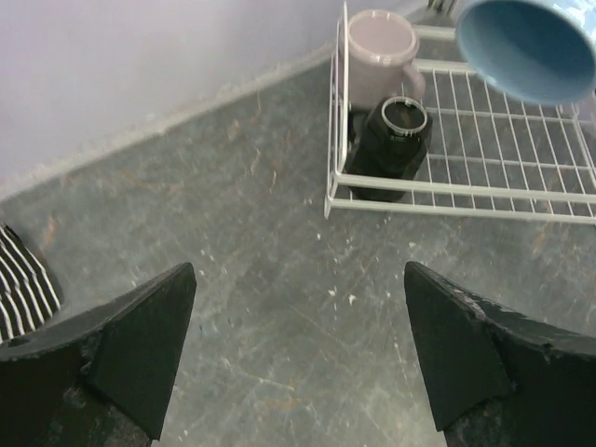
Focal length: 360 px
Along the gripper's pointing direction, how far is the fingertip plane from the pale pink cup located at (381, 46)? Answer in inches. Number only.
14.7
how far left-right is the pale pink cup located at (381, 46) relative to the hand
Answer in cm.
10.2 to the right
